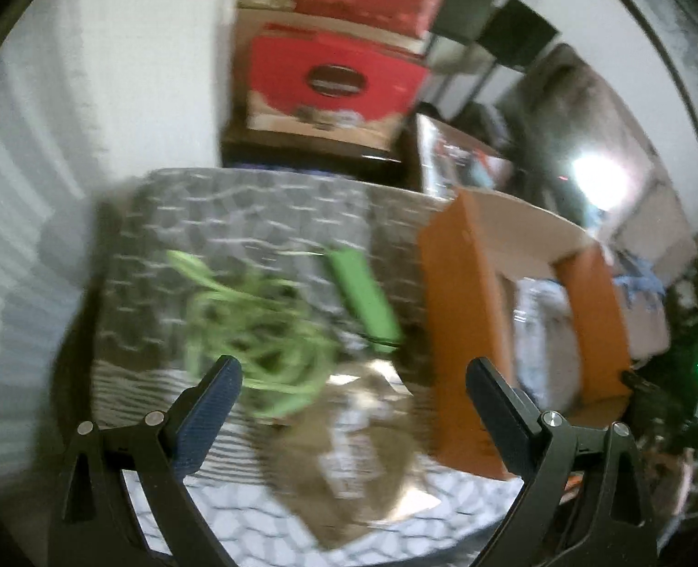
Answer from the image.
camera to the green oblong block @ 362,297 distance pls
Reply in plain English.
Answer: The green oblong block @ 362,297 sits about 24.1 centimetres away.
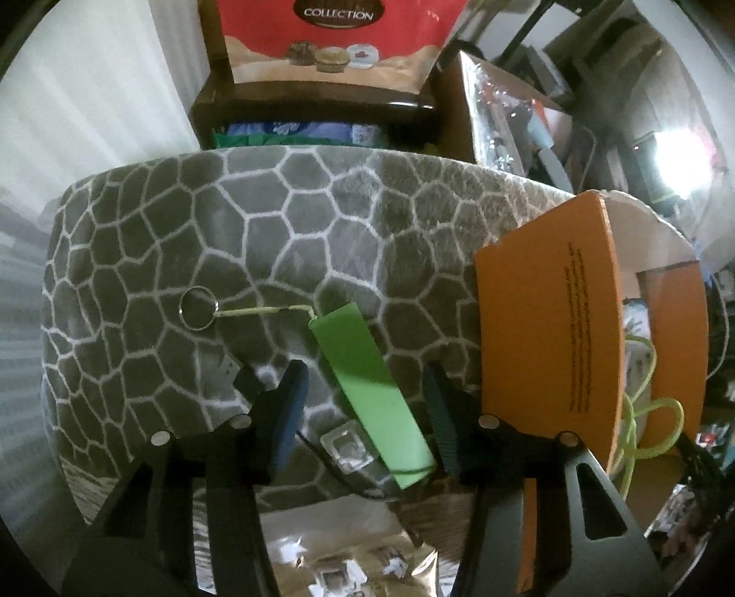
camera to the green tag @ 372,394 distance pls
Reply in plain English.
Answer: The green tag @ 372,394 sits about 12.1 centimetres away.
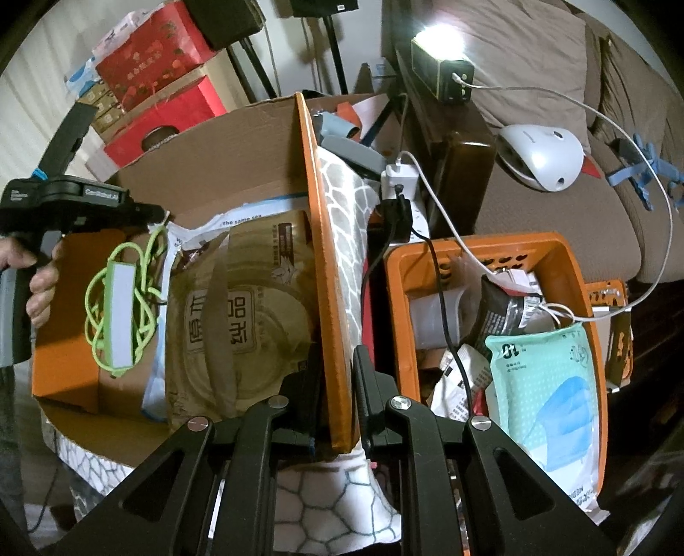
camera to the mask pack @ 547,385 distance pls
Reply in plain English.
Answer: The mask pack @ 547,385 sits about 16.5 centimetres away.
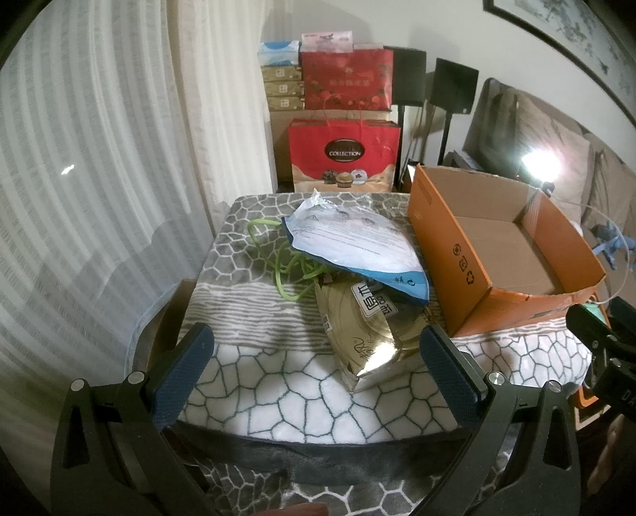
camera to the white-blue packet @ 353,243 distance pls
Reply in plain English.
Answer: The white-blue packet @ 353,243 sits about 24.3 centimetres away.
